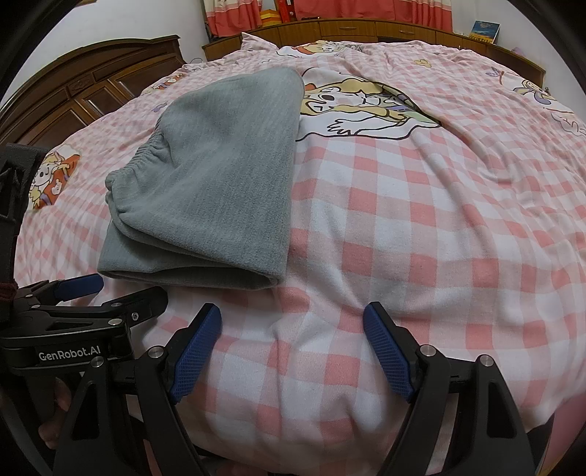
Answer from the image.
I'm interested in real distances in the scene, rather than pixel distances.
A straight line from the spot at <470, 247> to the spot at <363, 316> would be 7 cm long.
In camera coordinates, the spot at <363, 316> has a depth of 10 cm.
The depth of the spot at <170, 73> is 102 cm.
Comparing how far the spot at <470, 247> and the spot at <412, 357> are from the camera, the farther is the spot at <470, 247>.
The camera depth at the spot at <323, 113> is 20 cm.
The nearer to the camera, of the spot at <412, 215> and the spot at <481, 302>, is the spot at <481, 302>.
